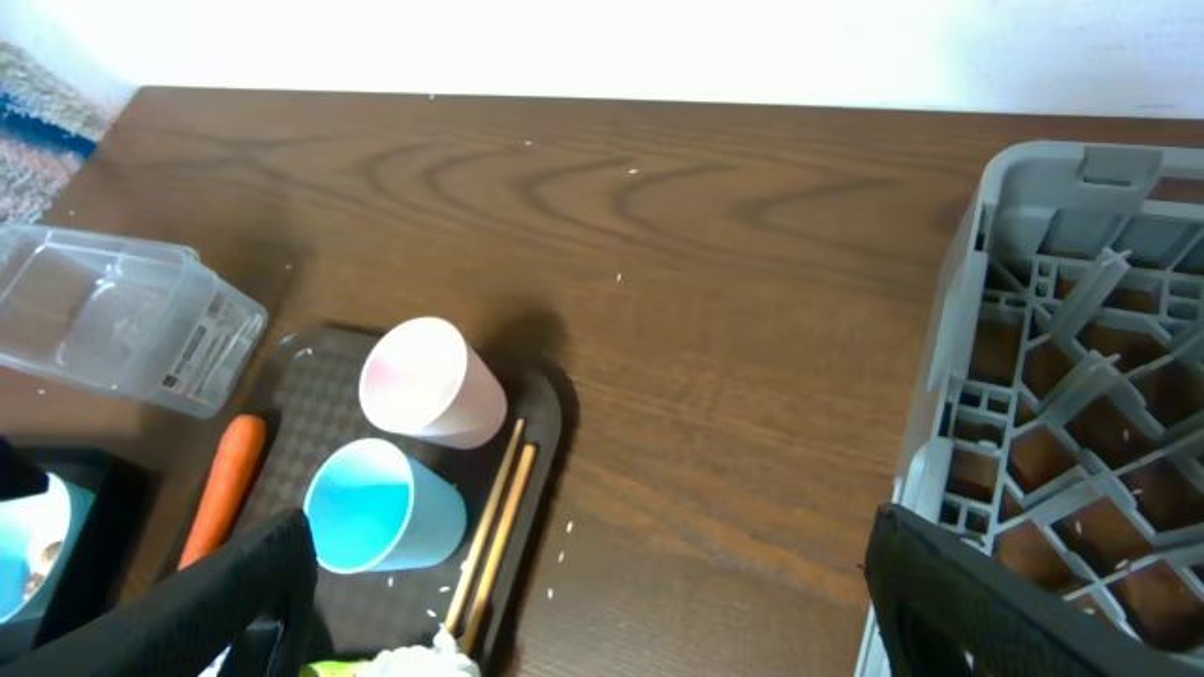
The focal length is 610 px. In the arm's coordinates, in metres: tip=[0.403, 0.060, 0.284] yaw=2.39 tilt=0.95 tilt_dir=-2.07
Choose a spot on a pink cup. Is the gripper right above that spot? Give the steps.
Pink cup: pixel (433, 395)
Where the gripper would land: (767, 629)
Offset right in the image ≈ -0.194 m
Offset up in the image ≈ 0.137 m
Image right, in the arm's axes = (cos(yaw), sin(yaw)) = (cos(2.39), sin(2.39)) = (-0.731, 0.683)
Image up, in the arm's axes = (-sin(yaw), cos(yaw)) = (-0.683, -0.731)
Move = offset right * image right + offset up * image up = -0.194 * (-0.731, 0.683) + 0.137 * (-0.683, -0.731) = (0.048, -0.233) m
Goal = tip + move = (0.403, 0.060) + (0.048, -0.233) = (0.451, -0.173) m
Length of the move = sqrt(0.048^2 + (-0.233)^2) = 0.238 m
Lined up (within 0.02 m)? 0.238 >= 0.02, so no
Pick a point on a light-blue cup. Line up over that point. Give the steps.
Light-blue cup: pixel (386, 514)
Where the gripper would land: (767, 629)
Offset right in the image ≈ -0.235 m
Offset up in the image ≈ 0.067 m
Image right, in the arm's axes = (cos(yaw), sin(yaw)) = (cos(2.39), sin(2.39)) = (-0.731, 0.683)
Image up, in the arm's axes = (-sin(yaw), cos(yaw)) = (-0.683, -0.731)
Move = offset right * image right + offset up * image up = -0.235 * (-0.731, 0.683) + 0.067 * (-0.683, -0.731) = (0.126, -0.209) m
Goal = tip + move = (0.403, 0.060) + (0.126, -0.209) = (0.529, -0.149) m
Length of the move = sqrt(0.126^2 + (-0.209)^2) = 0.244 m
Lined up before moving (within 0.02 m)? 0.244 >= 0.02, so no
